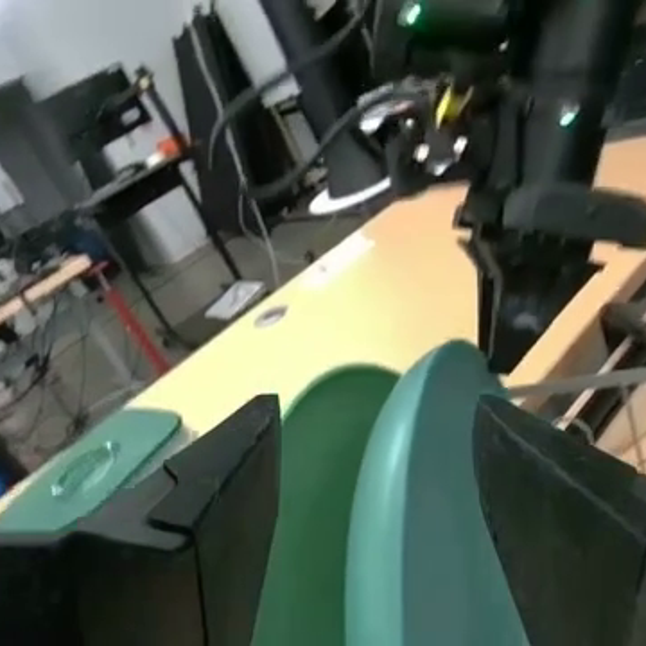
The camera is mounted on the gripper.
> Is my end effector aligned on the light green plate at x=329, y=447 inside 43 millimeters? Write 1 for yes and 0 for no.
0
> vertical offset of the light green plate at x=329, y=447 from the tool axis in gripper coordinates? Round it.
down 0.11 meters
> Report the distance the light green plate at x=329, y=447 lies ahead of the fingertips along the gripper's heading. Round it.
0.17 meters
